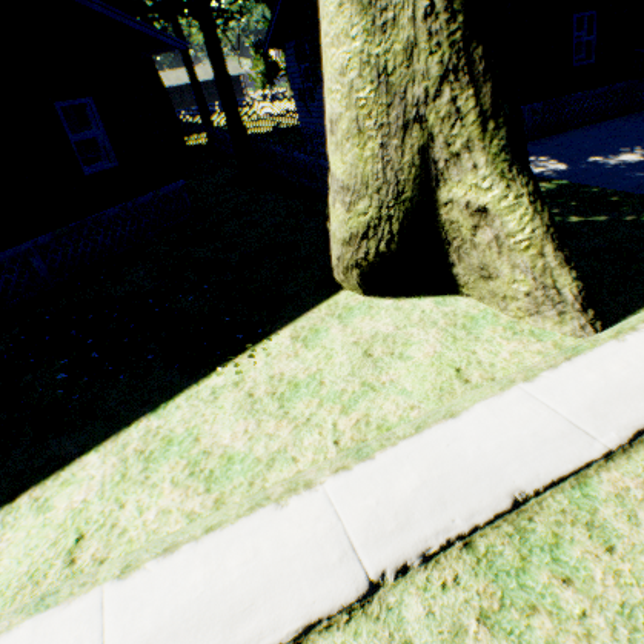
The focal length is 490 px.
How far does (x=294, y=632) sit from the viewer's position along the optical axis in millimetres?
3294

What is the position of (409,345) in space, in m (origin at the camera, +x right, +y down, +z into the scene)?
(1.15, 0.30, 6.24)

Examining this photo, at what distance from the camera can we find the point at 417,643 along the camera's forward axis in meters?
3.00

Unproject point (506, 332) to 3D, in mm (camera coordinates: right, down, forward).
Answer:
(2348, 139, 5971)

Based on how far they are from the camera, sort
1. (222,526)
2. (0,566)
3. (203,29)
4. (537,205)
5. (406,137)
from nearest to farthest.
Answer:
(222,526)
(0,566)
(537,205)
(406,137)
(203,29)

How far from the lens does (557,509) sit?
11.5 ft

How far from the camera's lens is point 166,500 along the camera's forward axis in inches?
191

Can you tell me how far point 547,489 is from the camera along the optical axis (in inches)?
146

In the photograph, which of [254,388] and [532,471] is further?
[254,388]

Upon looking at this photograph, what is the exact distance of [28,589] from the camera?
4.34 meters

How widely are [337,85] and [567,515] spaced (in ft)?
19.8

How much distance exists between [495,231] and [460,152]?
43.5 inches

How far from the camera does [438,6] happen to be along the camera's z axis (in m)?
5.70

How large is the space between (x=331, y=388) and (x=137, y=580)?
2644 millimetres

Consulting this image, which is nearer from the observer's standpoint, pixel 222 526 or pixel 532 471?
pixel 532 471

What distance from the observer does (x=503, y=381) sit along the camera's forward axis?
4.97 m

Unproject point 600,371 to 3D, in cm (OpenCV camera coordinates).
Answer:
(288, 51, 476)

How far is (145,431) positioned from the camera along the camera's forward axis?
19.5ft

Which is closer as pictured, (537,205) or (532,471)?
(532,471)

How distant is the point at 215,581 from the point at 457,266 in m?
4.93

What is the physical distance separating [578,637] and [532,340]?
3519 millimetres

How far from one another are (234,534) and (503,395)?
9.16 feet

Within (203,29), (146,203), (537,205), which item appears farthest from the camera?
(203,29)
